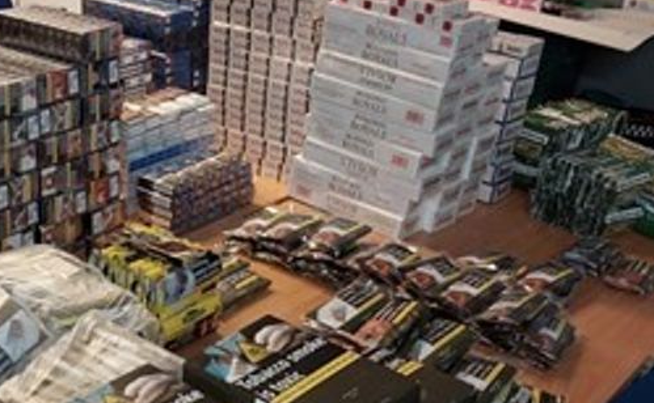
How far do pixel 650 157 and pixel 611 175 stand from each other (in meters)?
0.18

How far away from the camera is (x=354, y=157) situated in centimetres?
210

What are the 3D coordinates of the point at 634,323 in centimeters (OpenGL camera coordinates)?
(55, -22, -184)

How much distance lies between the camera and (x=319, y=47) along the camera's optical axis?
7.08ft

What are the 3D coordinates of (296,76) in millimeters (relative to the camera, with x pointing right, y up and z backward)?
(-73, 285, -2254)

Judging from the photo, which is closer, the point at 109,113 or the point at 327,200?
the point at 109,113

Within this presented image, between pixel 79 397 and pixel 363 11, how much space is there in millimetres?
1182

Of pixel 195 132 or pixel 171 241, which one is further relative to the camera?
pixel 195 132

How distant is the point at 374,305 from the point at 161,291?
0.36 metres

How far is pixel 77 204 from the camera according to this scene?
1.72 meters

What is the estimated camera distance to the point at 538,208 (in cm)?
226

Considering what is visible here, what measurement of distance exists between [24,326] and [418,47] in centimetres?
107

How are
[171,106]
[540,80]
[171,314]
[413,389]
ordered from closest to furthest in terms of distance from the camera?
1. [413,389]
2. [171,314]
3. [171,106]
4. [540,80]

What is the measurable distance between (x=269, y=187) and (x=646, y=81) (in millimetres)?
1024

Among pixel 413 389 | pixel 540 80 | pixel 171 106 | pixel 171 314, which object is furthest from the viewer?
pixel 540 80

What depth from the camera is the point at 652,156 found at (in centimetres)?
233

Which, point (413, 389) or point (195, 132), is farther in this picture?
point (195, 132)

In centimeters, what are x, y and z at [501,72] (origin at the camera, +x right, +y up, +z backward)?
(36, 27, -219)

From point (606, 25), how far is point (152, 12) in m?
1.05

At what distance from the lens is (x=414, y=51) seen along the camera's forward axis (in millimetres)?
2003

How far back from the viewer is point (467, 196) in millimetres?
2235

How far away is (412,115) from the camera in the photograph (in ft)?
6.64

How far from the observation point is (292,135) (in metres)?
2.30
